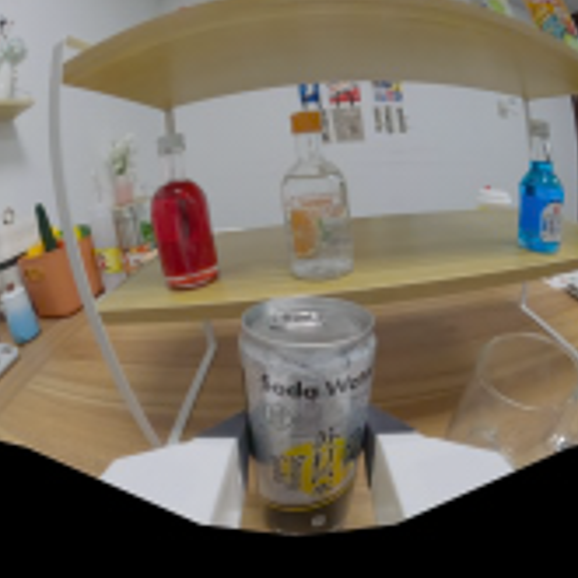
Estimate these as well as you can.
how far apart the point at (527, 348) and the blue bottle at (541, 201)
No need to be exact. ~0.11 m
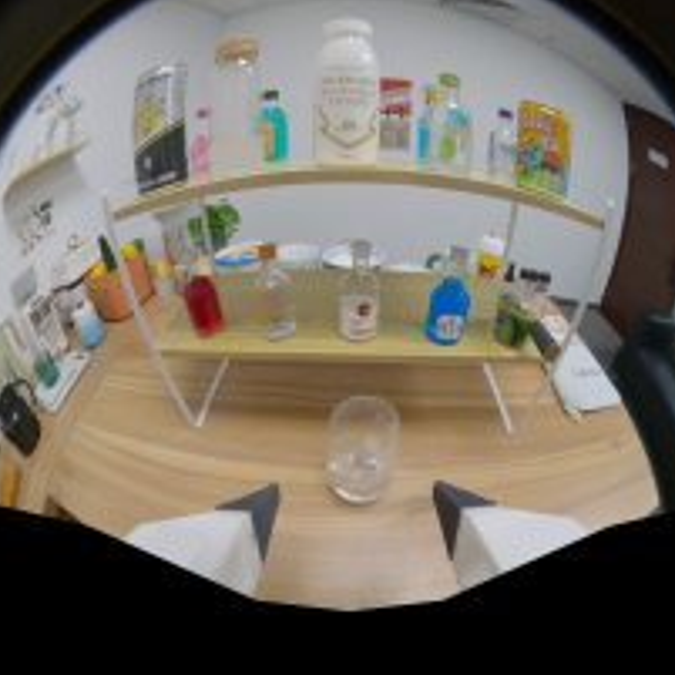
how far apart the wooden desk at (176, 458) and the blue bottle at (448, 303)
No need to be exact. ~0.40 m
